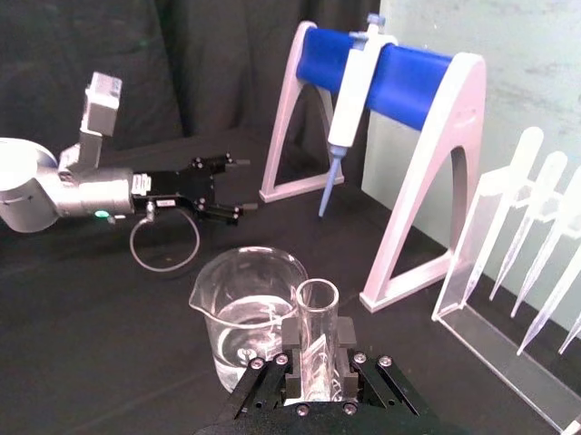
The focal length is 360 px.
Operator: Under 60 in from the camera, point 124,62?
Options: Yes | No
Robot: Yes
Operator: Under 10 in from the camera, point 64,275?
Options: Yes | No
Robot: No
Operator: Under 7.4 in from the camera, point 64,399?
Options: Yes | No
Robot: No
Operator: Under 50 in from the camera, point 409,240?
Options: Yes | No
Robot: Yes
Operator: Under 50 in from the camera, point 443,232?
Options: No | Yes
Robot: Yes
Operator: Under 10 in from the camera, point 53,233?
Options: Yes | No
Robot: No
